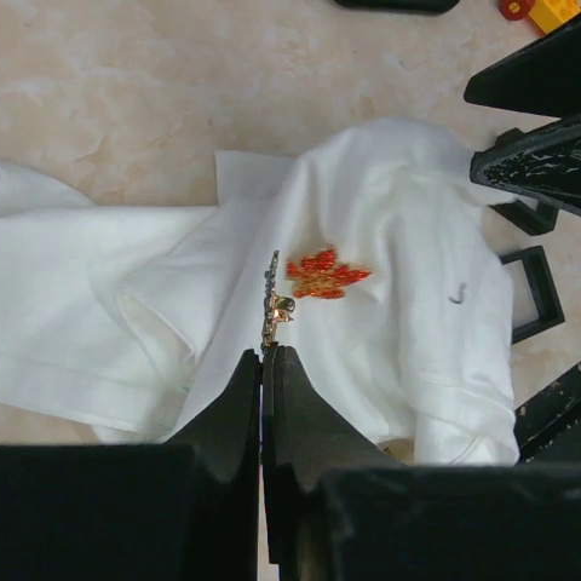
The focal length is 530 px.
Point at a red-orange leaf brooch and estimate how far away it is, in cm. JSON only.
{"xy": [317, 275], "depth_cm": 29.4}
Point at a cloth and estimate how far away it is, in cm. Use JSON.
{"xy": [57, 305], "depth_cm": 29.1}
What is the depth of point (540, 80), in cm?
23.5
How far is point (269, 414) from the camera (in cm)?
9.7
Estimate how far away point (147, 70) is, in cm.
35.7
